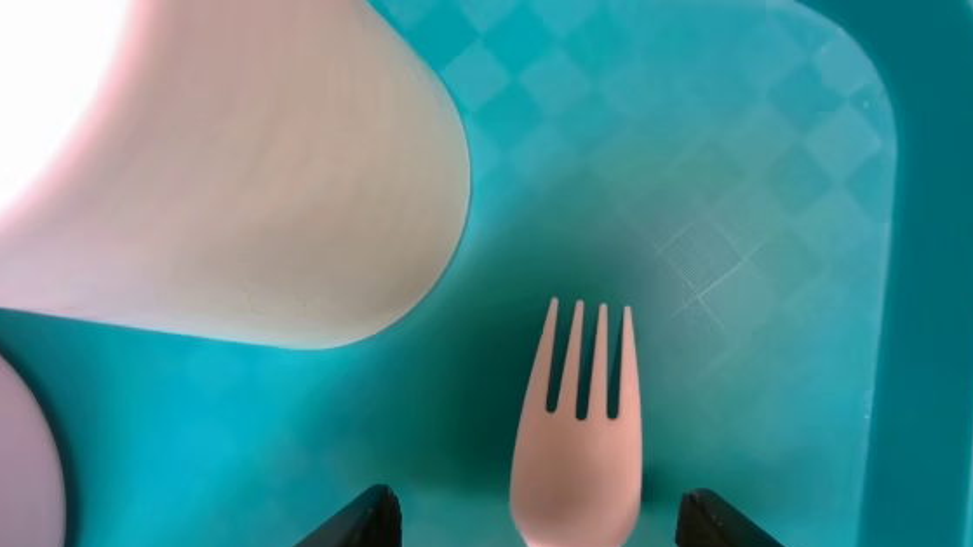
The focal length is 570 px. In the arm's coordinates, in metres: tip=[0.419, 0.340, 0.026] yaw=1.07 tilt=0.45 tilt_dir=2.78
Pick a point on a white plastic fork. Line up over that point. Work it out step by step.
White plastic fork: pixel (580, 455)
Going straight down, the gripper lands at: (540, 499)
Gap right in the picture ≈ 0.006 m
Gap up in the picture ≈ 0.007 m
Picture right, in the arm's axes = (cos(yaw), sin(yaw)) = (cos(1.07), sin(1.07)) = (0.480, 0.877)
Picture up, in the arm's axes = (-sin(yaw), cos(yaw)) = (-0.877, 0.480)
Move = gap right × picture right + gap up × picture up = 0.006 × (0.480, 0.877) + 0.007 × (-0.877, 0.480) = (-0.003, 0.009) m
Goal = tip + move = (0.419, 0.340) + (-0.003, 0.009) = (0.416, 0.349) m
Distance to move = √((-0.003)² + 0.009²) = 0.009 m
Already lined up (within 0.02 m)? 0.009 < 0.02, so yes
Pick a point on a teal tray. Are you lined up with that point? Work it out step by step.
Teal tray: pixel (749, 157)
Going straight down, the gripper lands at: (540, 499)
Gap right in the picture ≈ 0.043 m
Gap up in the picture ≈ 0.068 m
Picture right, in the arm's axes = (cos(yaw), sin(yaw)) = (cos(1.07), sin(1.07)) = (0.480, 0.877)
Picture up, in the arm's axes = (-sin(yaw), cos(yaw)) = (-0.877, 0.480)
Move = gap right × picture right + gap up × picture up = 0.043 × (0.480, 0.877) + 0.068 × (-0.877, 0.480) = (-0.039, 0.070) m
Goal = tip + move = (0.419, 0.340) + (-0.039, 0.070) = (0.380, 0.410) m
Distance to move = √((-0.039)² + 0.070²) = 0.080 m
Lined up (within 0.02 m)? 0.080 ≥ 0.02, so no
